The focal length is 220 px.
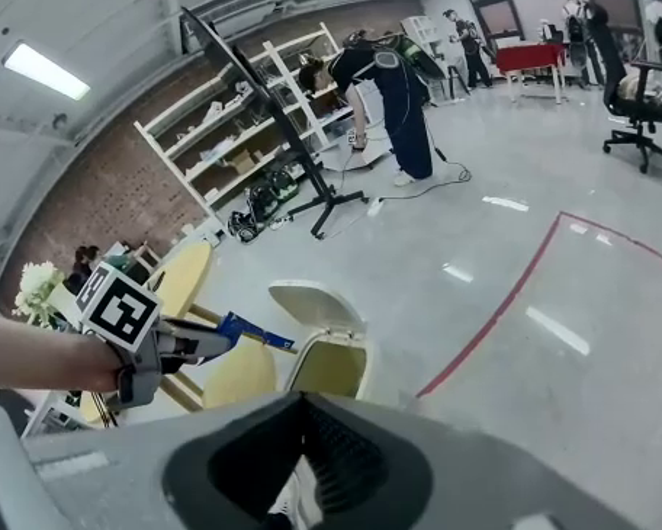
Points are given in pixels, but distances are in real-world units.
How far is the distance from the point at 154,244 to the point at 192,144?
1.666 meters

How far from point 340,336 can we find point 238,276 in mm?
1711

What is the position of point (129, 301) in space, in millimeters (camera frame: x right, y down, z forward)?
(-200, 33, 165)

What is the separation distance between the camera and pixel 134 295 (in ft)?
0.556

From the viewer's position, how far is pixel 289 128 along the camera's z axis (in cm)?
150.2

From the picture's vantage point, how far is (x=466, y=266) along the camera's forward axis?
3.255 feet

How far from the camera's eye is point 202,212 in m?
3.134

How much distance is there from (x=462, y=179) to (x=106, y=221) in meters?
4.424

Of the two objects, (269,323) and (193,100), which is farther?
(193,100)

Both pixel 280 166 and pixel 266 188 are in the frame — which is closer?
pixel 280 166

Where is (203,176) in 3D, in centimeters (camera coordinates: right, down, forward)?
(-184.7, -136.1, 286.1)

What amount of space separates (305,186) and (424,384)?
284.2 cm

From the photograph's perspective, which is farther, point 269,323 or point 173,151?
point 173,151

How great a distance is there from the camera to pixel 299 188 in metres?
3.080

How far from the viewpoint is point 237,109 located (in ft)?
8.651

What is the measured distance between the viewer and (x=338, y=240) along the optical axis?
163.1 centimetres

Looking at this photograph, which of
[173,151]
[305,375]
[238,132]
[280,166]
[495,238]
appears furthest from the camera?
[238,132]

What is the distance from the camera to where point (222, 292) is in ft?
6.320

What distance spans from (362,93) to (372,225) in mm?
2940

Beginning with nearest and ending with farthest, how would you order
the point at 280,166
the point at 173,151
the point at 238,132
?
1. the point at 280,166
2. the point at 173,151
3. the point at 238,132

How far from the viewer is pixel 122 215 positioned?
2.466 metres

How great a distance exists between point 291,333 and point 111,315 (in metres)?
1.084

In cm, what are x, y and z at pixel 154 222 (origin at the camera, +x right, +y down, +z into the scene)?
(-269.9, -71.5, 277.2)
